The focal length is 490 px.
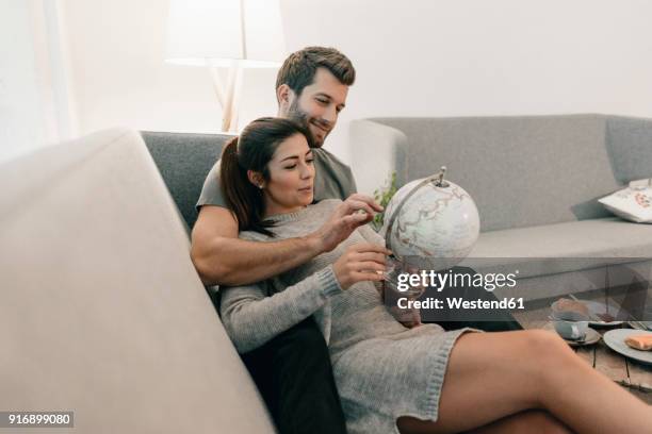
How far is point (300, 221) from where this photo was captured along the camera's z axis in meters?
1.03

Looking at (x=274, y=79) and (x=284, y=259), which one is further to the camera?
(x=274, y=79)

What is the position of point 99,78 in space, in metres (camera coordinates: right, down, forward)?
(-0.94, -0.58, 2.05)

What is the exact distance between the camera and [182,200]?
4.23 ft

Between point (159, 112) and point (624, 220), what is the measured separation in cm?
221

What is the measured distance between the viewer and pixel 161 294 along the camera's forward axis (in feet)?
1.83

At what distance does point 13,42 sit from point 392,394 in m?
1.81

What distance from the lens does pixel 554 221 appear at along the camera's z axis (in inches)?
95.0

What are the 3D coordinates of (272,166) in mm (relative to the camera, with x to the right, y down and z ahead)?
(-105, -99, 966)

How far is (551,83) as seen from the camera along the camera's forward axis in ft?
9.17

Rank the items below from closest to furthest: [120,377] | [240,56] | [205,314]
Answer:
[120,377], [205,314], [240,56]

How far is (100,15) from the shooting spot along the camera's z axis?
2.02m

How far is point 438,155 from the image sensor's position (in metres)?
2.23

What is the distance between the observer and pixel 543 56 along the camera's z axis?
2.75 meters

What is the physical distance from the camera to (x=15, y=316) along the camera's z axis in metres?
0.30

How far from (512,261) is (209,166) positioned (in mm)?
1150

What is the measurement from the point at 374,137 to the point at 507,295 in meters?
1.01

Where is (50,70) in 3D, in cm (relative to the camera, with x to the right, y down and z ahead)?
(-107, -57, 192)

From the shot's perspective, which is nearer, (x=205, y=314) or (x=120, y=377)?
(x=120, y=377)

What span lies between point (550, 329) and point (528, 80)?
2.05 metres

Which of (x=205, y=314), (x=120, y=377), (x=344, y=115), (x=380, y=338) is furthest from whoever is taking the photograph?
(x=344, y=115)

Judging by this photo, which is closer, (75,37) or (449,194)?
(449,194)

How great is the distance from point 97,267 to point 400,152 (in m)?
1.60
